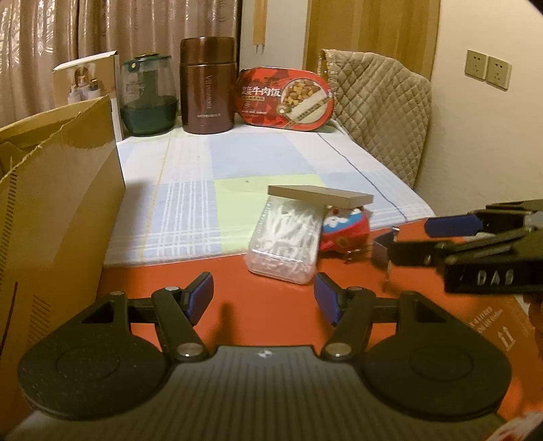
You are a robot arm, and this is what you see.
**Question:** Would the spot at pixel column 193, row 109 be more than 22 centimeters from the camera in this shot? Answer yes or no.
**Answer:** Yes

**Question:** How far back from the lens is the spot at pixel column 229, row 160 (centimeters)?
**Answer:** 38.1

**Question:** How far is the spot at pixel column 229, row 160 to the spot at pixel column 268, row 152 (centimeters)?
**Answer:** 7.1

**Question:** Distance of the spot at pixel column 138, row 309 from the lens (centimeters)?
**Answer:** 8.4

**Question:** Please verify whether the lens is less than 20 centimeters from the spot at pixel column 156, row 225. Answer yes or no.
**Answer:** No

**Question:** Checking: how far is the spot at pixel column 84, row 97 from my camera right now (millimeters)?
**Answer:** 349

